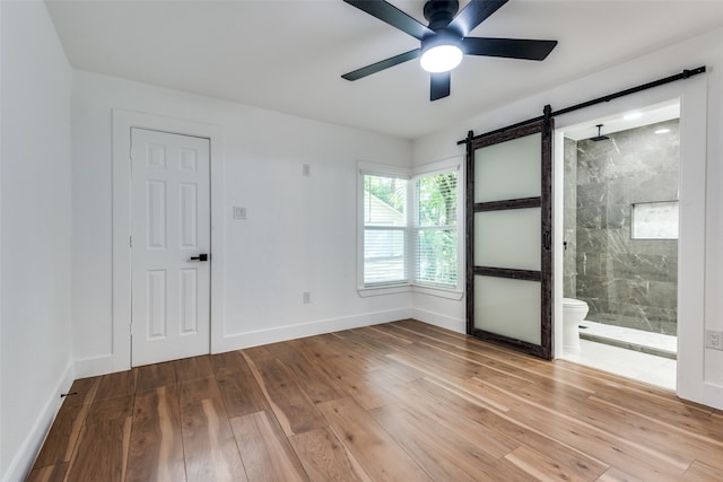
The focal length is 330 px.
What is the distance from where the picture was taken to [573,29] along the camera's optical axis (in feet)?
6.99

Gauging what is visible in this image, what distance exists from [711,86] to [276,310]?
12.8ft

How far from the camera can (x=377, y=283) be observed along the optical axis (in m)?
4.30

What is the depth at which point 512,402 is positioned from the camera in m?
2.22

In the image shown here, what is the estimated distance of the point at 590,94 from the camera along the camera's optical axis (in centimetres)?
275

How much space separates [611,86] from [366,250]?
2.84 m

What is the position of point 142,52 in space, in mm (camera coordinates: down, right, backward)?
(-1360, -1576, -2381)

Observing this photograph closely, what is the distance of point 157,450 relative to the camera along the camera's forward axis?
67.9 inches

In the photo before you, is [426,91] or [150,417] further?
[426,91]

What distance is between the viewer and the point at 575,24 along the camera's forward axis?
2072 mm

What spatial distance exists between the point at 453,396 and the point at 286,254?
217 cm

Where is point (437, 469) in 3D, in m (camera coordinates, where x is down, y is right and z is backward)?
(1.09, 0.36, -1.58)

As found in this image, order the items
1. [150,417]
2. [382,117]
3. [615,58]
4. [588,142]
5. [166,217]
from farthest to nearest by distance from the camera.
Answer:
[588,142]
[382,117]
[166,217]
[615,58]
[150,417]

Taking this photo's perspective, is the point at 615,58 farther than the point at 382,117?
No

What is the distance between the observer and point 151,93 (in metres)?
2.90

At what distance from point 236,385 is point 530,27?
10.5 feet

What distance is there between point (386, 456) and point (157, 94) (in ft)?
10.9

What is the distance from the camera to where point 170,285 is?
2986mm

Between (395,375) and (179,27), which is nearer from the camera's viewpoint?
(179,27)

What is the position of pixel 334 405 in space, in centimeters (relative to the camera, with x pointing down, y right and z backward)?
(109, -18, -218)

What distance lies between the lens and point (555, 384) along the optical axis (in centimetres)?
250

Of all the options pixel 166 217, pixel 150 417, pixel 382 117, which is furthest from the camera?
pixel 382 117

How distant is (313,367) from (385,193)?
2.44m
